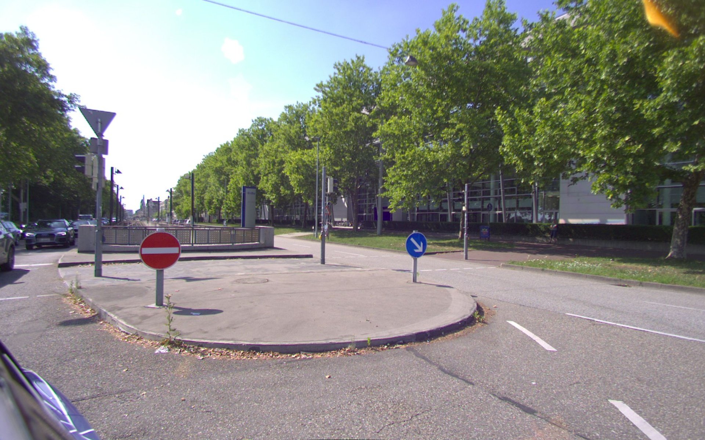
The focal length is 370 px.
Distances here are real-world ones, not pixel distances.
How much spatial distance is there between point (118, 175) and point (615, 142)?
137 ft

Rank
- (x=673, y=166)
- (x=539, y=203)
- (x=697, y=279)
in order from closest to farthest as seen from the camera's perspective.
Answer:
(x=697, y=279)
(x=673, y=166)
(x=539, y=203)

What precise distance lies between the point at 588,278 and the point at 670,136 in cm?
545

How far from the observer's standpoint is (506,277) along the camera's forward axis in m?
11.7

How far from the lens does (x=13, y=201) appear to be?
51.3m

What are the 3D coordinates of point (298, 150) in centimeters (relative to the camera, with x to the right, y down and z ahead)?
(-590, -814, 4481)

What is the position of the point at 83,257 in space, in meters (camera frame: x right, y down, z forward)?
(-9.72, 1.40, 13.50)

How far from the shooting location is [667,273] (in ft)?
39.8

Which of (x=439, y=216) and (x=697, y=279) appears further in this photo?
(x=439, y=216)

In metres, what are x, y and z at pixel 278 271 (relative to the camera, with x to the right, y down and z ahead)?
(-2.09, 1.58, 11.22)

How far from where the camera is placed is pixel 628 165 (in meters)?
13.1

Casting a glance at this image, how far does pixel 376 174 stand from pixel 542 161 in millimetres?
22862

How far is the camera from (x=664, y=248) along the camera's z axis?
22.0 meters

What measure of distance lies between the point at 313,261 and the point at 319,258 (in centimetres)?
181

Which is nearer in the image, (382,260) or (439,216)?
(382,260)

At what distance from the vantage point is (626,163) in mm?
14382

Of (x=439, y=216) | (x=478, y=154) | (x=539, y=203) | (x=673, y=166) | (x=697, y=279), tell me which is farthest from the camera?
(x=439, y=216)

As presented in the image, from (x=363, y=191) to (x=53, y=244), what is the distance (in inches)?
1220

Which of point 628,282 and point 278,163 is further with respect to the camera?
point 278,163

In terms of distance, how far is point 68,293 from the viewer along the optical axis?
24.3 feet

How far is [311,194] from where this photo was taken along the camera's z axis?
40.7 meters

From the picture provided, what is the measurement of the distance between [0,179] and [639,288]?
54.9m

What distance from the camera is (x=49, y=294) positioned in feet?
24.6
